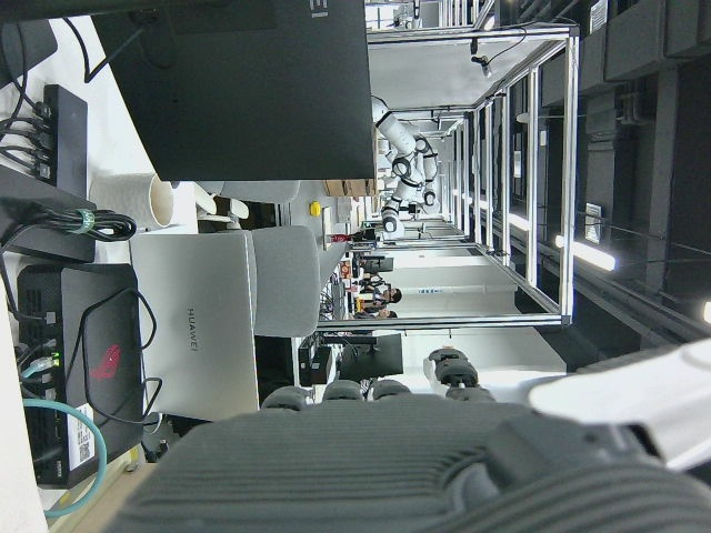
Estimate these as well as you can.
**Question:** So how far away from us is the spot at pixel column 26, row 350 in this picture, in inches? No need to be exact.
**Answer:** 24 in.

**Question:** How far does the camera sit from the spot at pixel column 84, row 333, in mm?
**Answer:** 664 mm.

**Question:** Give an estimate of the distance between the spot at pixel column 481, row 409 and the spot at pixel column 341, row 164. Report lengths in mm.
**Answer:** 647 mm.

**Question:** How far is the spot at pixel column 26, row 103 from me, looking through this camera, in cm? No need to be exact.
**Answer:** 63 cm.

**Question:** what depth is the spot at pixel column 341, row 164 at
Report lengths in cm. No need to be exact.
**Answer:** 73 cm.

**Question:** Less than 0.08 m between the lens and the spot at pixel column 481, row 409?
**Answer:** No.

